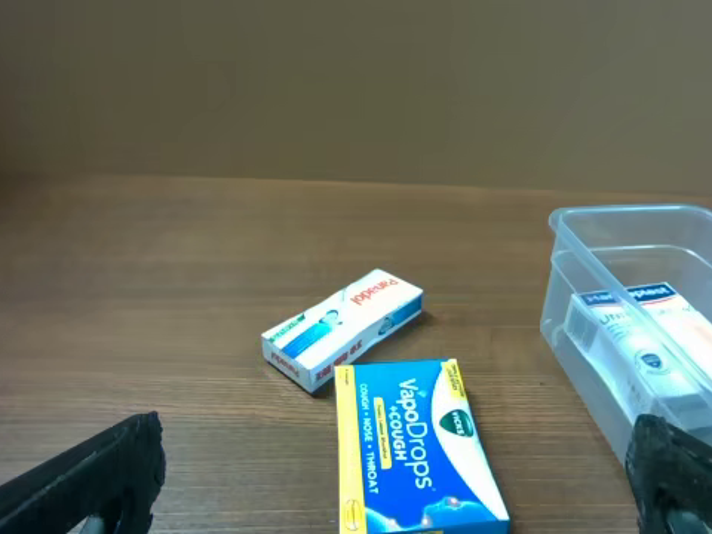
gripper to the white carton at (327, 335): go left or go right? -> left
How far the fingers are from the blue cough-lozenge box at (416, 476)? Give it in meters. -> 0.162 meters
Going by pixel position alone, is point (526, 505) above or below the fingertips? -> below
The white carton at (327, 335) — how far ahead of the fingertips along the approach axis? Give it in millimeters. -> 204 millimeters
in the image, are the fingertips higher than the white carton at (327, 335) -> no
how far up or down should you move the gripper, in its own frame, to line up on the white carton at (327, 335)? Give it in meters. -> down 0.114 meters
